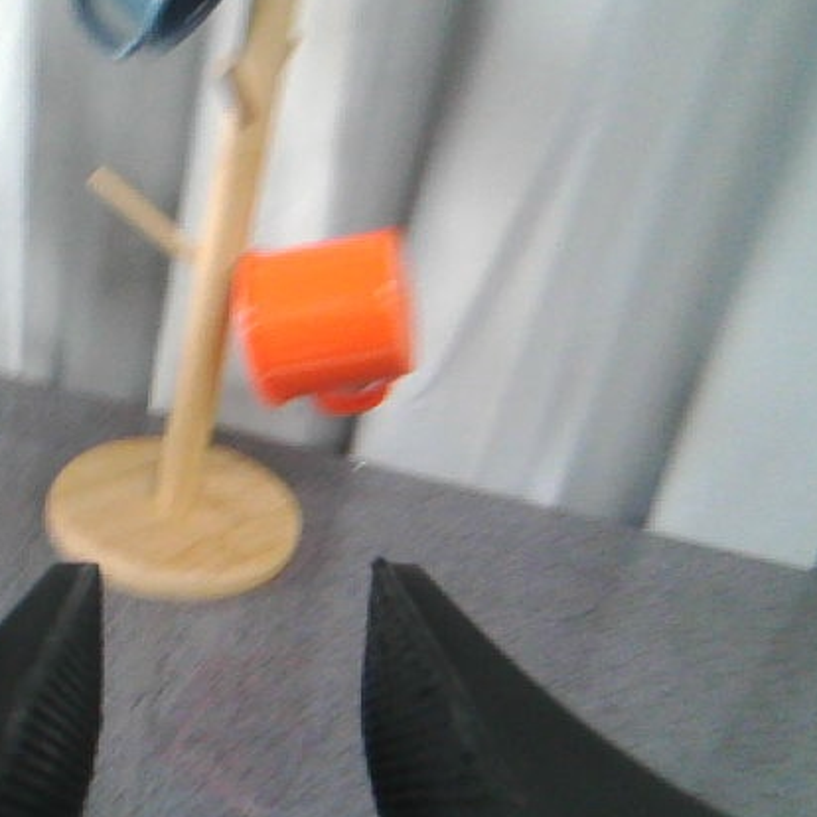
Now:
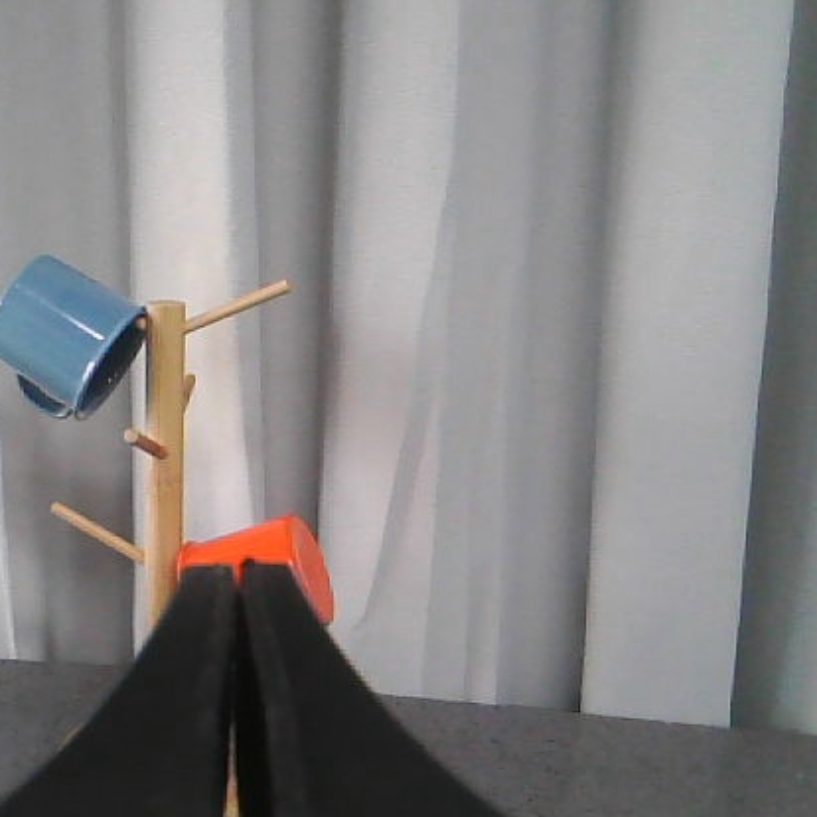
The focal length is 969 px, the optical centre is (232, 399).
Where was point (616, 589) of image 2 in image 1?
[734, 400]
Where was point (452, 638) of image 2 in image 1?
[523, 428]
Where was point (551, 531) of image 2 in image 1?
[671, 323]
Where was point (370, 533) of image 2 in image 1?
[457, 291]
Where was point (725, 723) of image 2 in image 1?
[813, 566]
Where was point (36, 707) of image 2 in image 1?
[37, 427]
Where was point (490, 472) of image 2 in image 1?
[622, 238]
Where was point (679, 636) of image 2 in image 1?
[792, 464]
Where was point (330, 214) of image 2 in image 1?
out of view
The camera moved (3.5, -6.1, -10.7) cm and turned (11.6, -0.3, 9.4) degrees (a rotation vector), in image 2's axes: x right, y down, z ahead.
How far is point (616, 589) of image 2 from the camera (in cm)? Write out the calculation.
Same point in image 1: (734, 400)
Lens distortion: small
Without the rotation = (734, 400) rotated by (-11.6, 0.3, -9.4) degrees = (756, 514)
Parallax in x = 756 − 616 = 140 px
Pixels from centre = 756 − 232 = 524 px
Depth = (focal length × move right − pixels from centre × move ahead) / parallax = (969 × 3.5 − 524 × (-10.7)) / 140 = (3391.5 − (-5606.8)) / 140 = 8998.3 / 140 = 64.3 cm
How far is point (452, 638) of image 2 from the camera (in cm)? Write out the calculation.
Same point in image 1: (523, 428)
Lens distortion: small
Without the rotation = (523, 428) rotated by (-11.6, 0.3, -9.4) degrees = (552, 577)
Parallax in x = 552 − 452 = 100 px
Pixels from centre = 552 − 232 = 320 px
Depth = (focal length × move right − pixels from centre × move ahead) / parallax = (969 × 3.5 − 320 × (-10.7)) / 100 = (3391.5 − (-3424)) / 100 = 6815.5 / 100 = 68.2 cm
